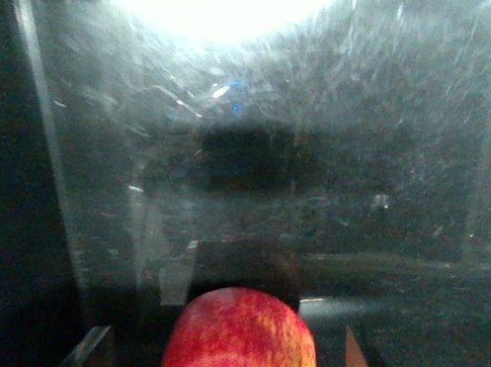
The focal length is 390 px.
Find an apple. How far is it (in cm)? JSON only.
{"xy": [239, 365], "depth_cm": 14.5}
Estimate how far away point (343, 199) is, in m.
0.190
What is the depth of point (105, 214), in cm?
18.8
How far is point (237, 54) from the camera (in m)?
0.168
